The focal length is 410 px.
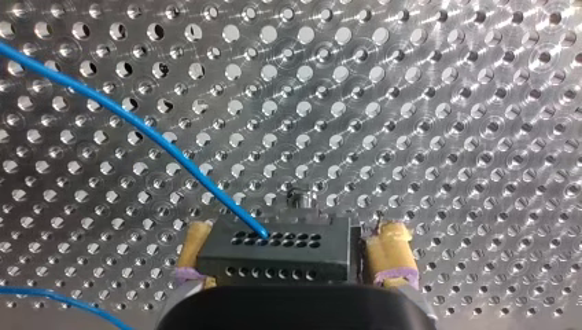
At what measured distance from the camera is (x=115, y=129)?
244 millimetres

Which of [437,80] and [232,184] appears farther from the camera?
[232,184]

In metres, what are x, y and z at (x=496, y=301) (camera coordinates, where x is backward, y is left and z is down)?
(-0.299, -0.147, 0.090)

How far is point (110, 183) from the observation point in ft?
0.853

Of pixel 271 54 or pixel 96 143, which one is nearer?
pixel 271 54

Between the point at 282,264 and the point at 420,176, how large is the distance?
0.167m

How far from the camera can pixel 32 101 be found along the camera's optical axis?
0.238 metres

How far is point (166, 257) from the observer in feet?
0.929

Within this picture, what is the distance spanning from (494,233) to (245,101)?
0.184m

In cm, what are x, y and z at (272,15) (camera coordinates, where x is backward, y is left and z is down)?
(-21.7, 1.1, -8.4)

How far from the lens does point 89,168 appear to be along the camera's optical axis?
256 millimetres

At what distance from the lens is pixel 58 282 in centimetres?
29.5

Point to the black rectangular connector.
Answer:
[275, 256]

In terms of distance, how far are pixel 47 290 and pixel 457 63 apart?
12.03 inches

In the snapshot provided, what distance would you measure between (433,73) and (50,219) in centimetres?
25.4

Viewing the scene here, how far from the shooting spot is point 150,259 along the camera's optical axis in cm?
28.4

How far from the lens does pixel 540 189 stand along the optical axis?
0.260m

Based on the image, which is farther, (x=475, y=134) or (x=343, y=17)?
(x=475, y=134)
